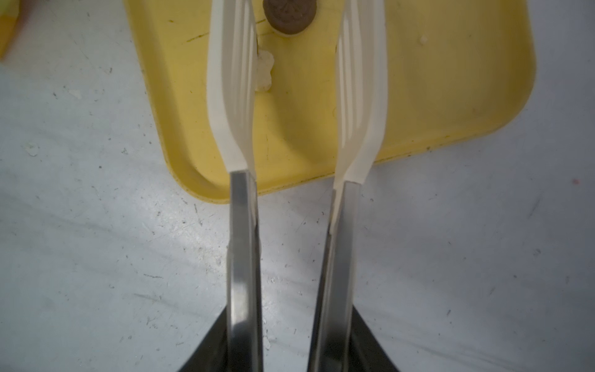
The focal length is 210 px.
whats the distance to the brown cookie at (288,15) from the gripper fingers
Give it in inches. 5.8 inches
